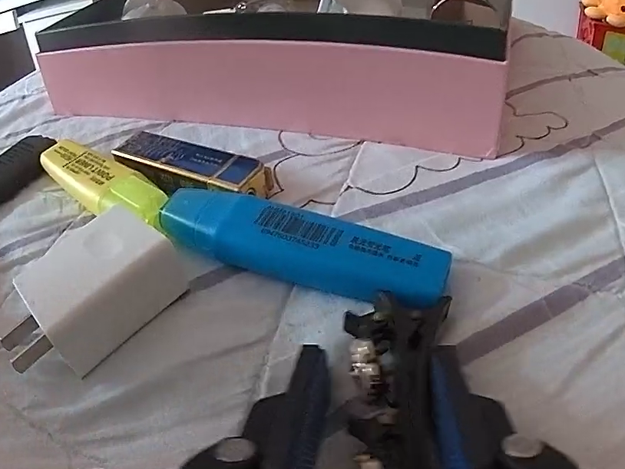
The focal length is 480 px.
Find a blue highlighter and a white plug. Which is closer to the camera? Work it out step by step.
Blue highlighter: pixel (243, 231), depth ≈ 14.7 cm
White plug: pixel (107, 279), depth ≈ 12.3 cm
Compare the depths: 12.3 < 14.7
Closer to the camera: white plug
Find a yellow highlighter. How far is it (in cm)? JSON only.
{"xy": [98, 183], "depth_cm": 17.1}
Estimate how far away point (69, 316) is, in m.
0.11
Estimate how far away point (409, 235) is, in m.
0.16
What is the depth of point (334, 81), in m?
0.20
